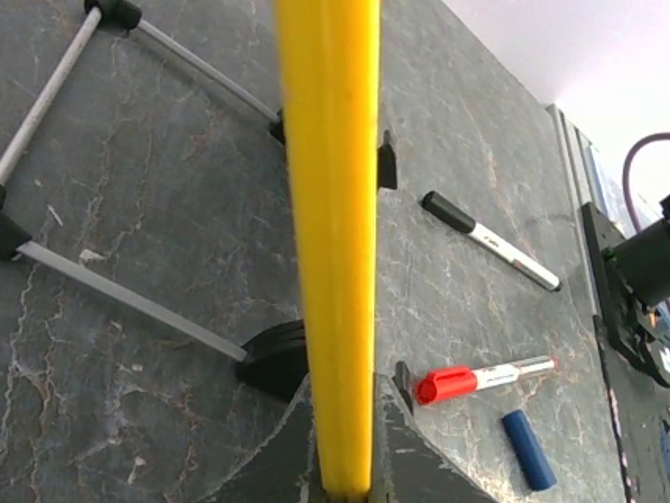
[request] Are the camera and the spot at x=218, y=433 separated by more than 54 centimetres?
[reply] nope
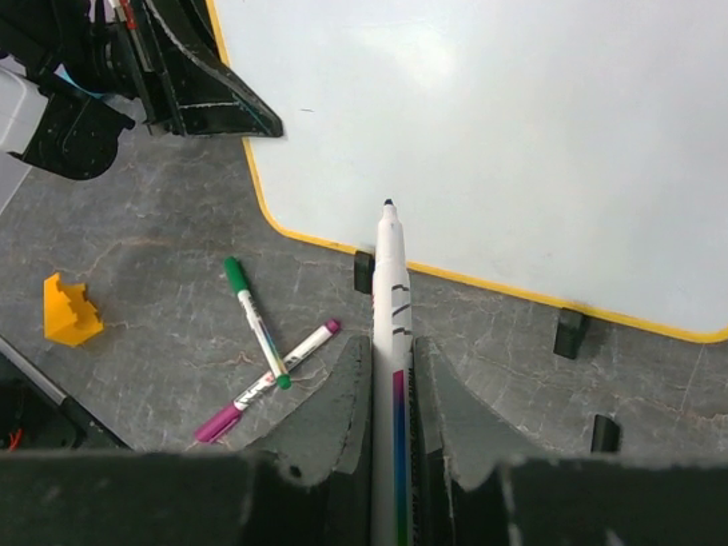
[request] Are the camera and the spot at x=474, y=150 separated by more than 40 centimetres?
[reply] nope
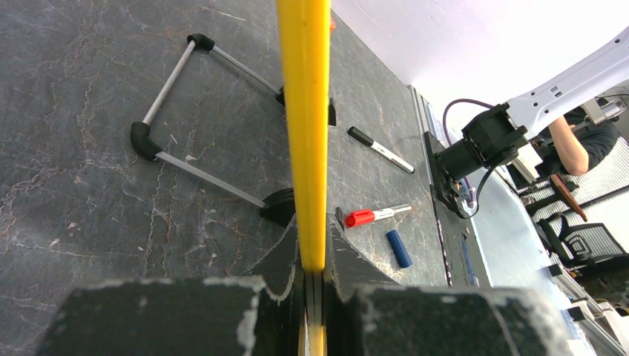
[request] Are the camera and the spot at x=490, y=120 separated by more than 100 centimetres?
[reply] nope
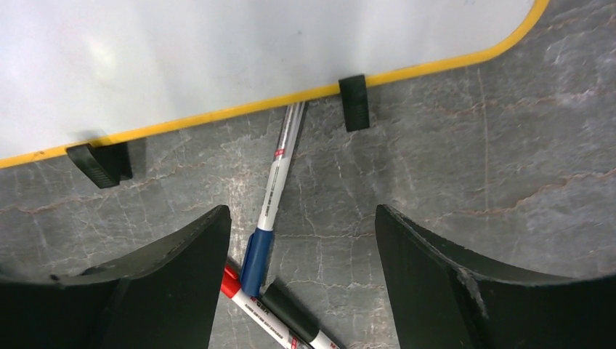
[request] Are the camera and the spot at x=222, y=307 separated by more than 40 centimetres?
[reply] nope
